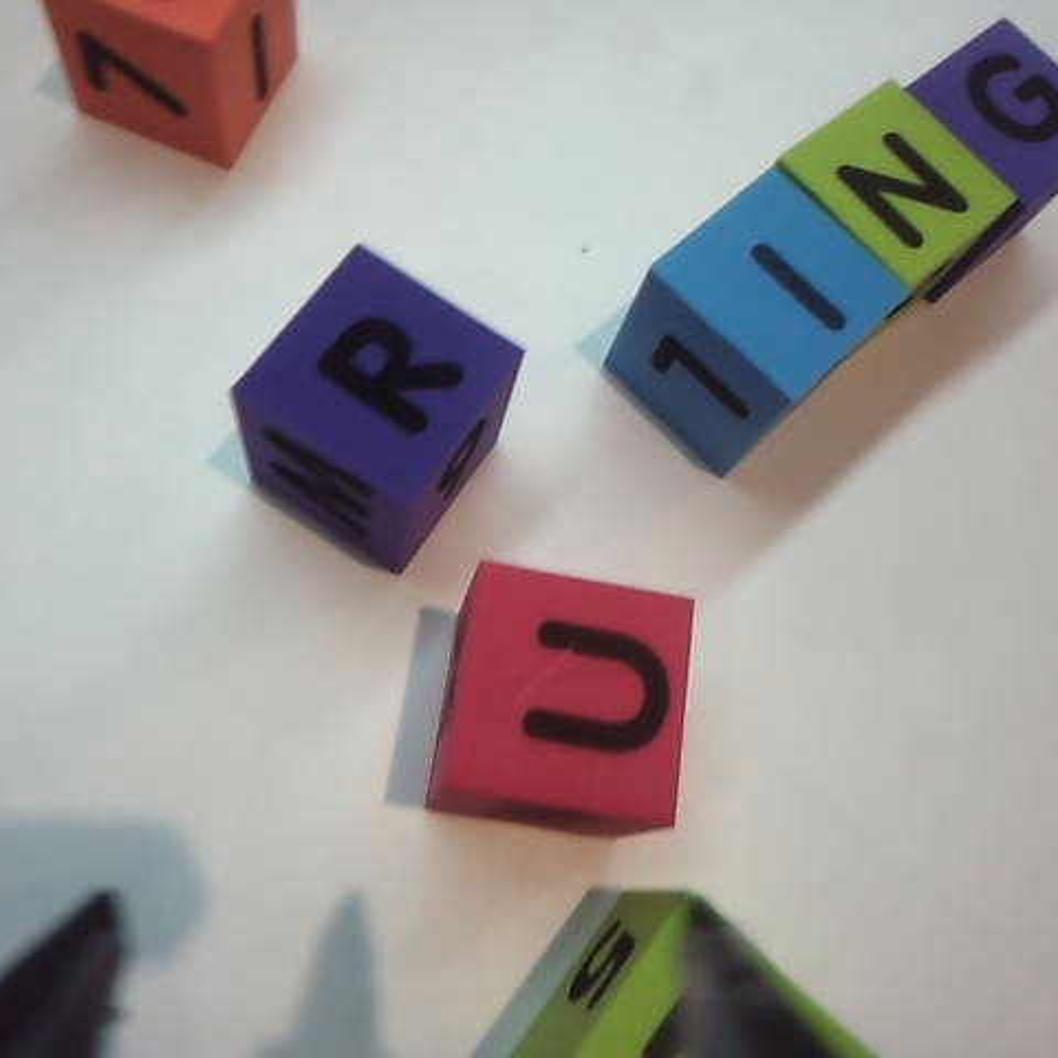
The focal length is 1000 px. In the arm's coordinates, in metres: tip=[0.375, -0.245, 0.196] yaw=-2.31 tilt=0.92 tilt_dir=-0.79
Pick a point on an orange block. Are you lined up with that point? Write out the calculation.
Orange block: at (175, 65)
Going straight down, the gripper lands at: (400, 956)
Gap right in the image ≈ -0.074 m
Gap up in the image ≈ 0.221 m
Image right, in the arm's axes = (cos(yaw), sin(yaw)) = (cos(-2.31), sin(-2.31)) = (-0.674, -0.739)
Image up, in the arm's axes = (-sin(yaw), cos(yaw)) = (0.739, -0.674)
Move = gap right · image right + gap up · image up = -0.074 · (-0.674, -0.739) + 0.221 · (0.739, -0.674) = (0.213, -0.094) m
Goal = tip + move = (0.375, -0.245) + (0.213, -0.094) = (0.588, -0.339) m
Distance to move = √(0.213² + (-0.094)²) = 0.233 m
Lined up (within 0.02 m)? 0.233 ≥ 0.02, so no
